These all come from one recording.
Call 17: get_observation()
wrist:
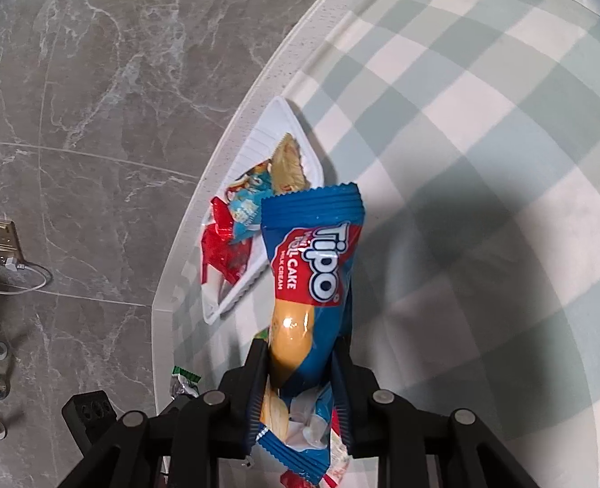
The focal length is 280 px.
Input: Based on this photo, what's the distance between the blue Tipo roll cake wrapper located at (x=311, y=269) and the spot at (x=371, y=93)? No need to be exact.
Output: 20 centimetres
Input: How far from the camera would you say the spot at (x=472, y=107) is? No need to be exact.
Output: 14 centimetres
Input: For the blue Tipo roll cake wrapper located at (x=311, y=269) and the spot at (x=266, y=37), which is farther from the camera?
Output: the spot at (x=266, y=37)
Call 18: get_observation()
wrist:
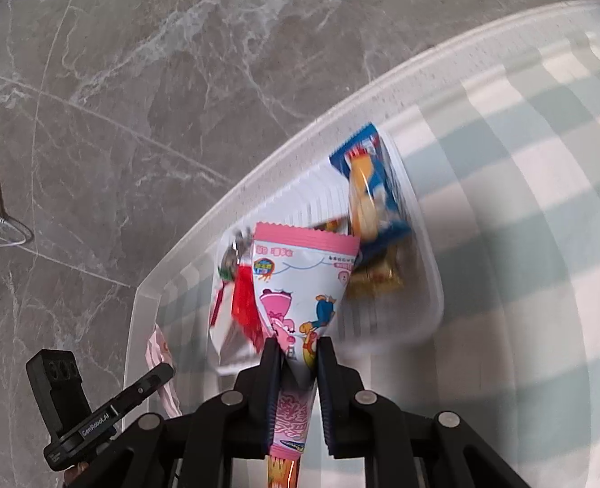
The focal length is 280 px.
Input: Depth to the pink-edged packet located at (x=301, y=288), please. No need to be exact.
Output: 12 centimetres
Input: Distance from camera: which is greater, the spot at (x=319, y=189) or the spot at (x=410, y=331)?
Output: the spot at (x=319, y=189)
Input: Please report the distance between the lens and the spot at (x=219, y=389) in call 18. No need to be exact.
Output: 31 centimetres
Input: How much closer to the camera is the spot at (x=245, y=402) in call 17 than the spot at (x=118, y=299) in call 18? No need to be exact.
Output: 49 centimetres
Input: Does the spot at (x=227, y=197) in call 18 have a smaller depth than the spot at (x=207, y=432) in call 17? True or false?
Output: false
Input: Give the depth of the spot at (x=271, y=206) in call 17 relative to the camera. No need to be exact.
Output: 12 centimetres
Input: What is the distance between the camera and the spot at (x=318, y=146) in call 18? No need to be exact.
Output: 28 centimetres
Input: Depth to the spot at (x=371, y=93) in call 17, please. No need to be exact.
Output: 22 centimetres
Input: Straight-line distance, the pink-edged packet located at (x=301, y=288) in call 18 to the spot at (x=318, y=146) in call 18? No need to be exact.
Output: 21 centimetres
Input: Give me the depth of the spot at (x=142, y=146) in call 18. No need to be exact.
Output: 28 centimetres
